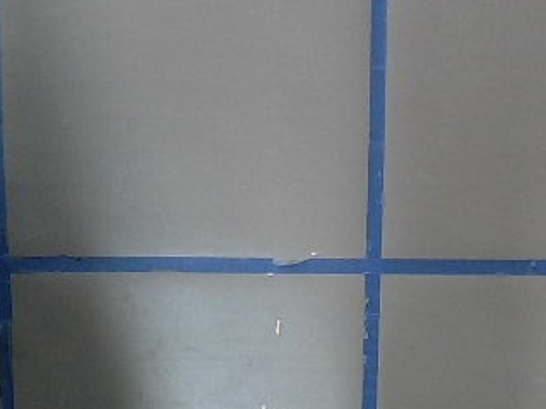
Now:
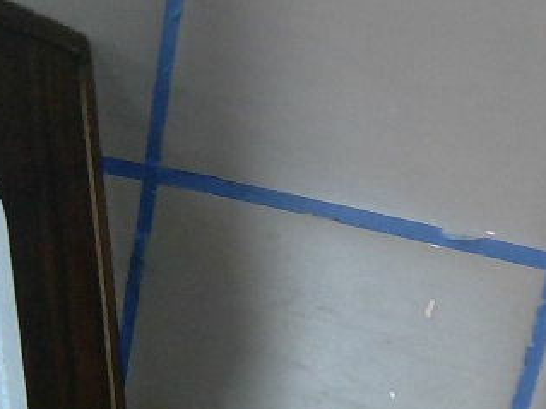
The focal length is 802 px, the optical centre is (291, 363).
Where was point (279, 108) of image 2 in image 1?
[108, 185]
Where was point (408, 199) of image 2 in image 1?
[237, 240]
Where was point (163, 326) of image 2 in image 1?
[42, 398]
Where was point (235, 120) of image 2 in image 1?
[70, 202]
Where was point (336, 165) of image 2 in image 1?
[169, 223]
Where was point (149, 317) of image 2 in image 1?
[28, 393]
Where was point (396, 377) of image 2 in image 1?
[263, 392]
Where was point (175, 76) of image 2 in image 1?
[5, 173]
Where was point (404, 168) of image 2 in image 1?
[228, 215]
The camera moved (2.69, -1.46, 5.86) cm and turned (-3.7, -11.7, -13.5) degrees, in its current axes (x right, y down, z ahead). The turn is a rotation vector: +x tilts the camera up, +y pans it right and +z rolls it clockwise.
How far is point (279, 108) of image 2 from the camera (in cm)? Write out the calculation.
Match in image 1: (108, 185)
Lens distortion: small
Without the rotation = (108, 185) rotated by (3.7, 11.7, 13.5) degrees = (324, 115)
Shift in x = 324 − 279 = 45 px
Pixels from centre = 324 − 291 = 33 px
Depth = (focal length × move right − pixels from centre × move ahead) ÷ shift = (802 × 2.69 − 33 × 5.86) ÷ 45 = (2157.38 − 193.38) ÷ 45 = 1964 ÷ 45 = 43.6 cm
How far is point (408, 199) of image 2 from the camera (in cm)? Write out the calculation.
Match in image 1: (237, 240)
Lens distortion: small
Without the rotation = (237, 240) rotated by (3.7, 11.7, 13.5) degrees = (438, 195)
Shift in x = 438 − 408 = 30 px
Pixels from centre = 438 − 291 = 147 px
Depth = (focal length × move right − pixels from centre × move ahead) ÷ shift = (802 × 2.69 − 147 × 5.86) ÷ 30 = (2157.38 − 861.42) ÷ 30 = 1295.96 ÷ 30 = 43.2 cm
